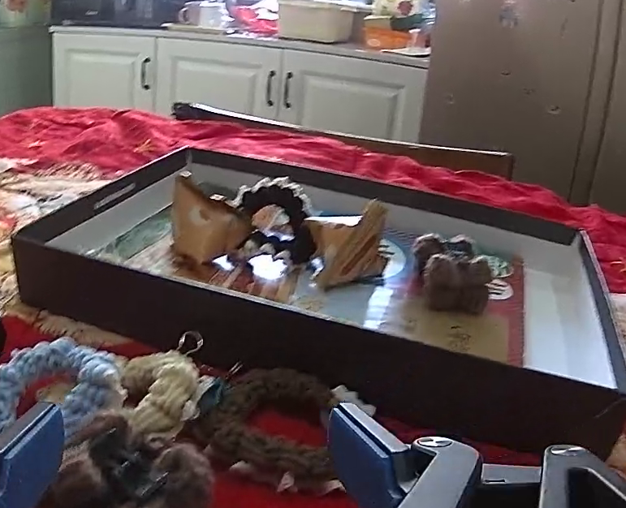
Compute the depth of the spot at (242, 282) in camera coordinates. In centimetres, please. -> 35.2
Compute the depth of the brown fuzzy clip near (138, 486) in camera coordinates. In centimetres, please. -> 17.7
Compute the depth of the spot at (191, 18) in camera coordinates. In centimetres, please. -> 196.7
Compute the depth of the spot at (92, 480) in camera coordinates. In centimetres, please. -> 16.9
